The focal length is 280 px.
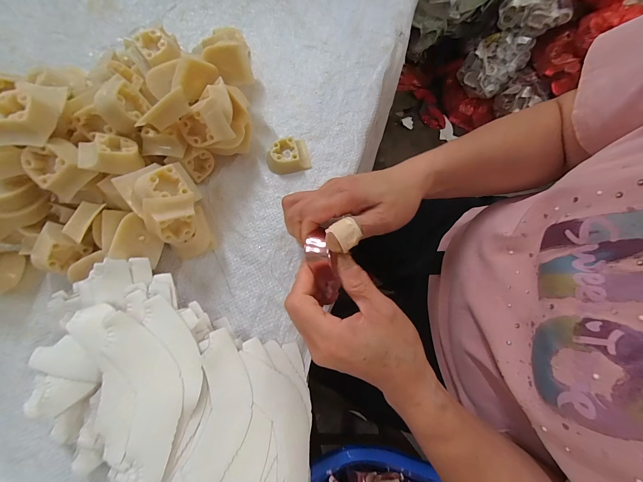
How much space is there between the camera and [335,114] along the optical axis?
32.9cm

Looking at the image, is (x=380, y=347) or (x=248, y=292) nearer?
(x=380, y=347)

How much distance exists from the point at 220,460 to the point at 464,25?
4.544ft

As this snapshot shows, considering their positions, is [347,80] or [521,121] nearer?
[521,121]

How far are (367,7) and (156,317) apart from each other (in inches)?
17.46

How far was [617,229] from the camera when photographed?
17.4 centimetres

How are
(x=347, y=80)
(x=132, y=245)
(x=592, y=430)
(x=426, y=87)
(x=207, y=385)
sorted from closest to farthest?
(x=592, y=430) → (x=207, y=385) → (x=132, y=245) → (x=347, y=80) → (x=426, y=87)

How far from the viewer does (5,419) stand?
0.796 ft

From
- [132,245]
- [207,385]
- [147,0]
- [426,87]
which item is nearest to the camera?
[207,385]

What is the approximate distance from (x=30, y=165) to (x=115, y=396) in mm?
190

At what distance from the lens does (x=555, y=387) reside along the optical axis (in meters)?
0.175

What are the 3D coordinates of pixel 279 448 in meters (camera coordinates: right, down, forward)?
(-0.033, 0.163, 0.219)

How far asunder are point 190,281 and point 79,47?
0.357m

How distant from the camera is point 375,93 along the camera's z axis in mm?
338

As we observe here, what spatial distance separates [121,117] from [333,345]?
0.846 feet

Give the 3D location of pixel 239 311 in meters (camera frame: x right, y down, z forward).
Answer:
(-0.079, 0.068, 0.268)

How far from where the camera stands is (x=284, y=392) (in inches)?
9.37

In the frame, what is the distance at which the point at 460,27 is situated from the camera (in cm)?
102.6

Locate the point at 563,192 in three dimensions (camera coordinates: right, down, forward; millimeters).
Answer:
(185, -37, 212)

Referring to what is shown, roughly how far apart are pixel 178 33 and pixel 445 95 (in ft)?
3.653

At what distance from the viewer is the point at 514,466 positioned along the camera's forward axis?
194 mm

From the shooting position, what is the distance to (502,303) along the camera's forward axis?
236mm

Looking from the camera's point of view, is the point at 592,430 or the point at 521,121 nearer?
the point at 592,430
